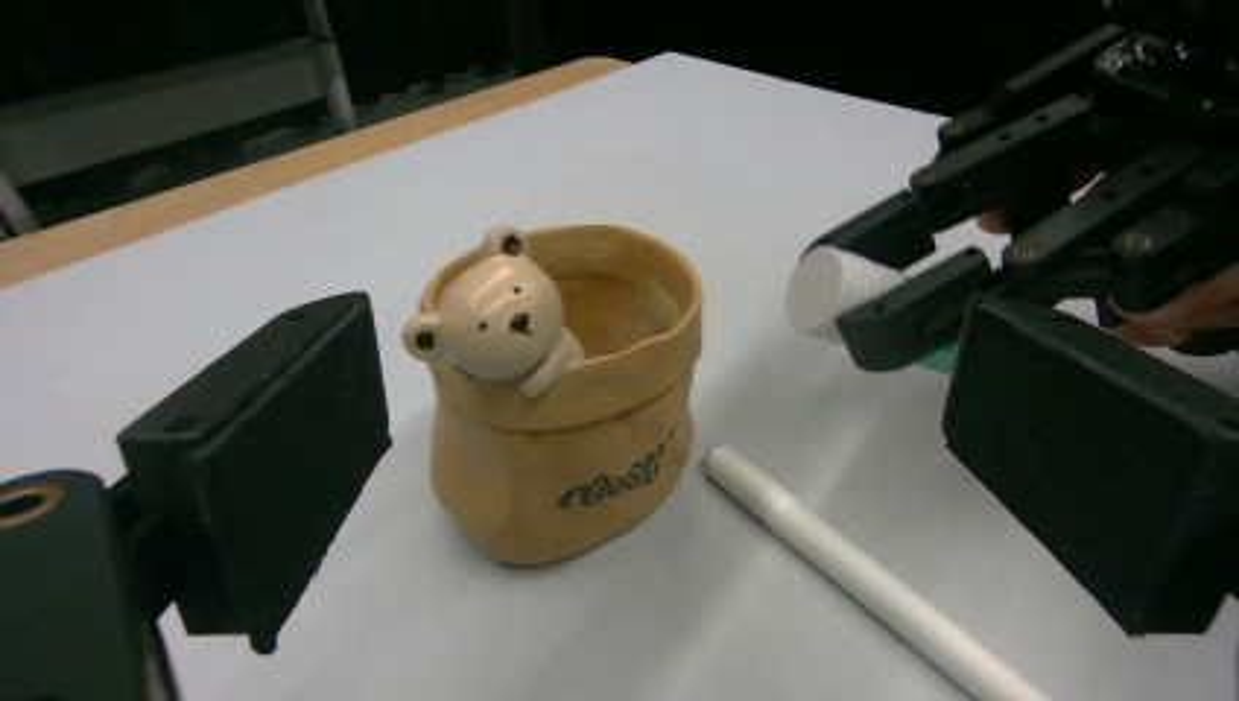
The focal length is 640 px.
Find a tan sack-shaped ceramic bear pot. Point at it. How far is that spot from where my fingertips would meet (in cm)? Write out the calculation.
Where the fingertips would meet: pixel (647, 324), depth ≈ 10.8 cm
Tan sack-shaped ceramic bear pot: pixel (565, 419), depth ≈ 15.8 cm
Forward = object depth − fingertip depth = 15.8 − 10.8 = 5.0 cm
Right of the fingertips ≈ -1.8 cm
Down from the fingertips ≈ 2.1 cm
Distance = √(forward² + right² + down²) = √(5.0² + (-1.8)² + 2.1²) = 5.7 cm
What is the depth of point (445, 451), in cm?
18.7
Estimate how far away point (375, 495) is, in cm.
21.7
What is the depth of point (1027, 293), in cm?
16.0
